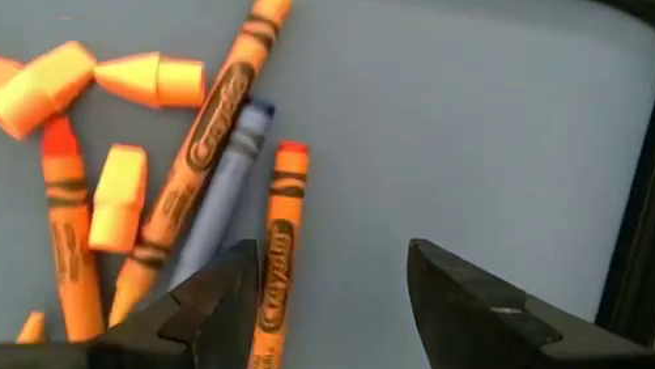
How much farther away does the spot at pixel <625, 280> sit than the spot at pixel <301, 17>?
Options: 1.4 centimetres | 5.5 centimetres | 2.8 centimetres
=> 2.8 centimetres
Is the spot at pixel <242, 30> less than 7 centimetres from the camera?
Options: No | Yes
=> No
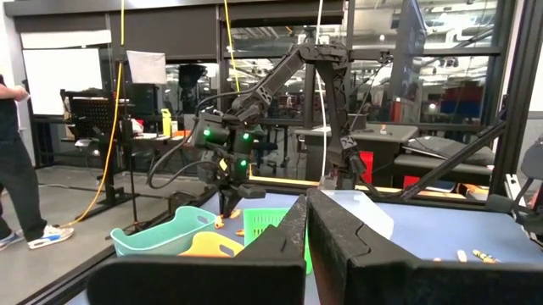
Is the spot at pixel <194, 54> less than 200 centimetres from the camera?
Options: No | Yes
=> No
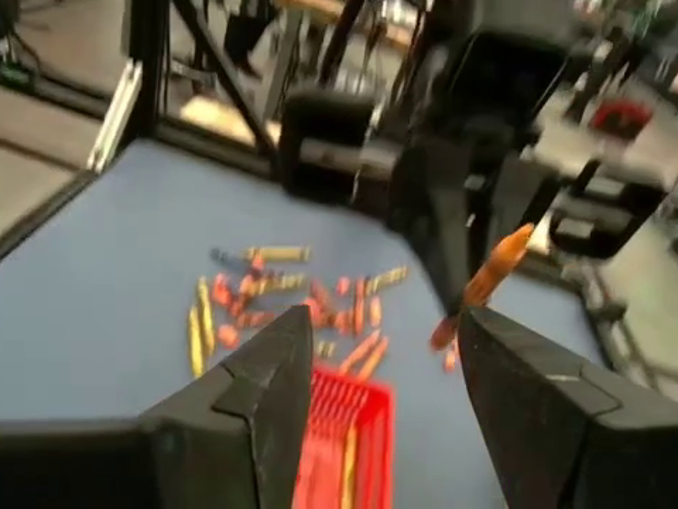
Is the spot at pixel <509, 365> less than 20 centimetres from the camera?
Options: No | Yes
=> Yes
